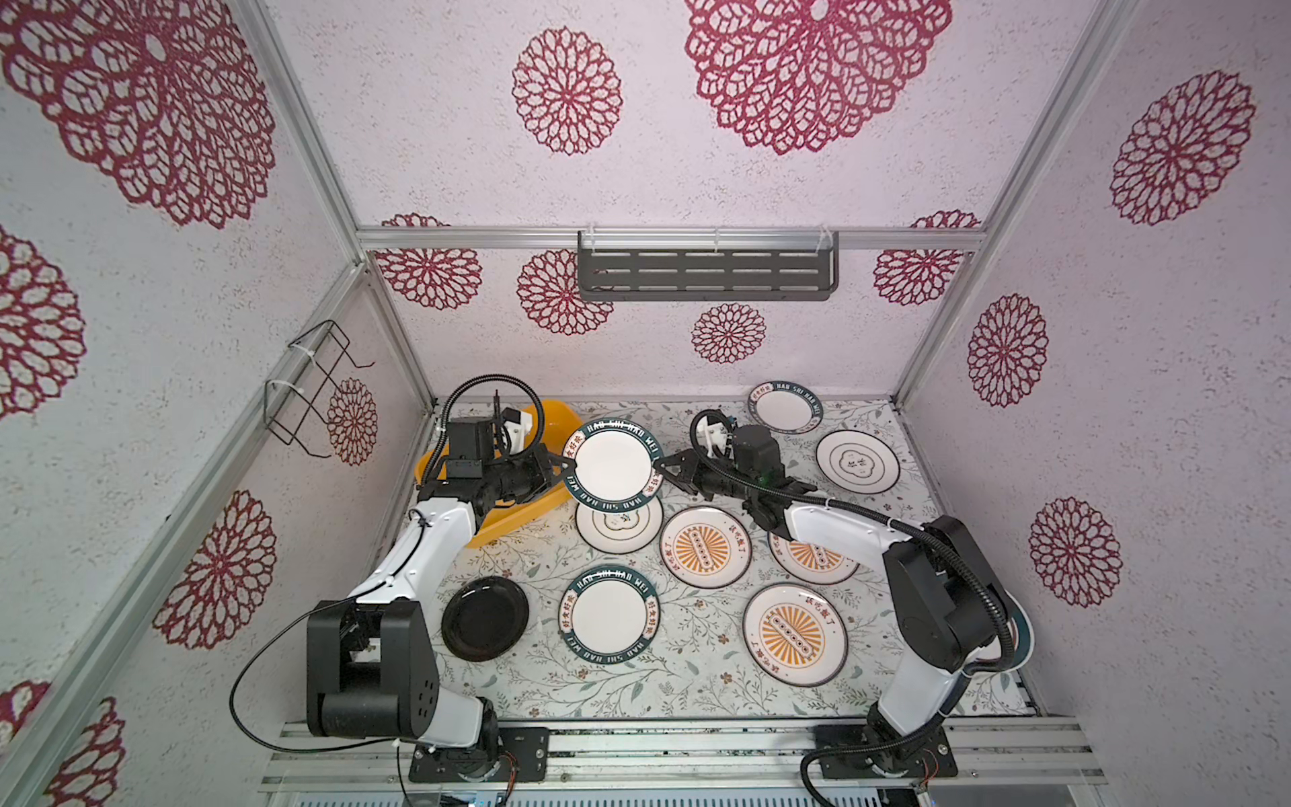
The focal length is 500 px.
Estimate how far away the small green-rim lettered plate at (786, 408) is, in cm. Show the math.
Opposite edges: (751, 390), (822, 426)
Actual size ≈ 18.9 cm
Size in pixels = √((822 − 751)² + (426 − 390)²) = 80 px
Distance from the camera = focal length × actual size ÷ size in pixels = 500 × 18.9 ÷ 80 = 118.1 cm
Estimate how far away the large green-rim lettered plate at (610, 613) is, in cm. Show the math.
Opposite edges: (574, 649), (646, 577)
Actual size ≈ 17.5 cm
Size in pixels = √((646 − 574)² + (649 − 577)²) = 102 px
Distance from the camera = focal length × actual size ÷ size in pixels = 500 × 17.5 ÷ 102 = 85.8 cm
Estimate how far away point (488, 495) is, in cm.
66.0
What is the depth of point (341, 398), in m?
0.94
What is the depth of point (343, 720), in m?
0.43
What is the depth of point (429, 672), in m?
0.47
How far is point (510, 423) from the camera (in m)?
0.80
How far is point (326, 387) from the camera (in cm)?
81.7
